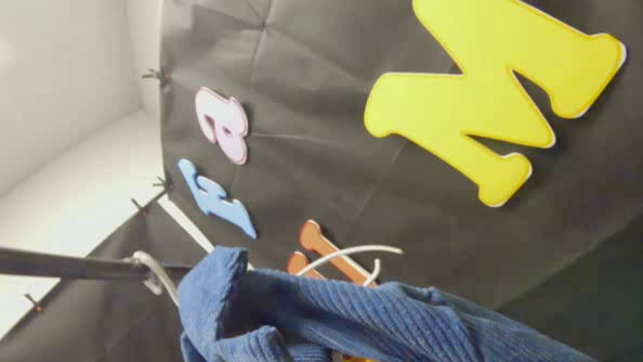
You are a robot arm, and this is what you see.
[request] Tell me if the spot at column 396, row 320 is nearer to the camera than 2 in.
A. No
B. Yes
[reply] A
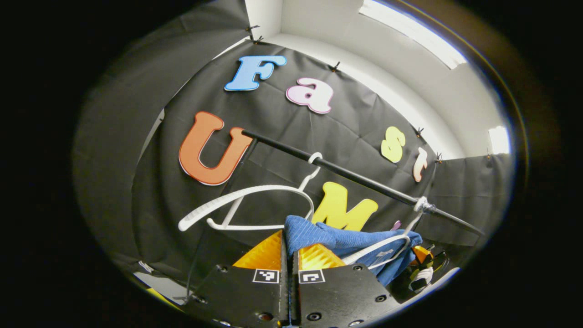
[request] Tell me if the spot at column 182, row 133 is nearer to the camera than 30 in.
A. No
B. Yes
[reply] B
